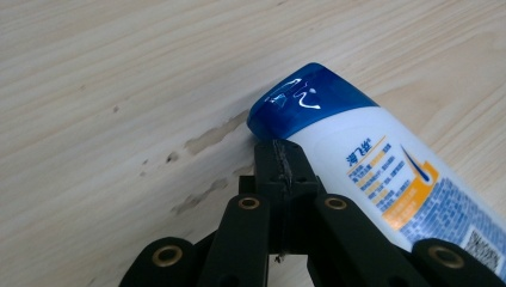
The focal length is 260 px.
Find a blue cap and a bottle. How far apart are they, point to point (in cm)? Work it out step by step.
Blue cap: at (313, 95), depth ≈ 12.3 cm
Bottle: at (376, 166), depth ≈ 11.5 cm
Difference across the image ≈ 4.2 cm
Depth difference = 12.3 - 11.5 = 0.8 cm
Distance = √(difference across the image² + depth difference²) = √(4.2² + 0.8²) = 4.3 cm
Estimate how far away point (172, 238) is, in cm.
6.1
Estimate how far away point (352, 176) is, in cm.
11.3
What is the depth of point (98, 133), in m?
0.131
